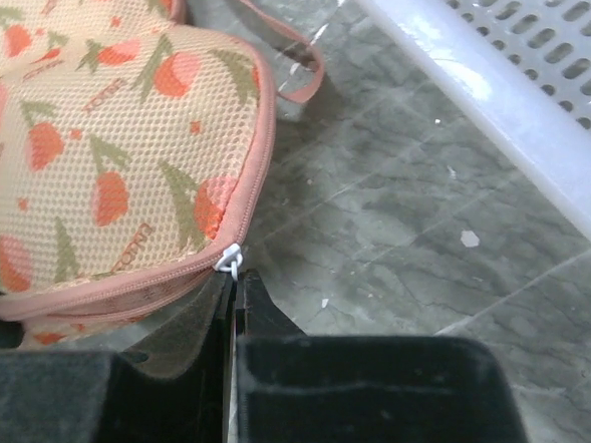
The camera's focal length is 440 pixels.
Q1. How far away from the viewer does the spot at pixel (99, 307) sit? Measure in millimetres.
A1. The camera is 153 millimetres from the spot at pixel (99, 307).

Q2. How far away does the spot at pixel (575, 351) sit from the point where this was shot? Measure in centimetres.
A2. Approximately 17.5 centimetres.

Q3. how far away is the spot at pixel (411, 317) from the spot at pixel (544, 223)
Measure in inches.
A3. Just about 2.6 inches.

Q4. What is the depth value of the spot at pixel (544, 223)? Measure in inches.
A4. Around 7.3 inches.

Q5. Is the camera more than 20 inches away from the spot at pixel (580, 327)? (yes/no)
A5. no

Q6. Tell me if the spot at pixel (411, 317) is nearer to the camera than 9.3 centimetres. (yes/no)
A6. no

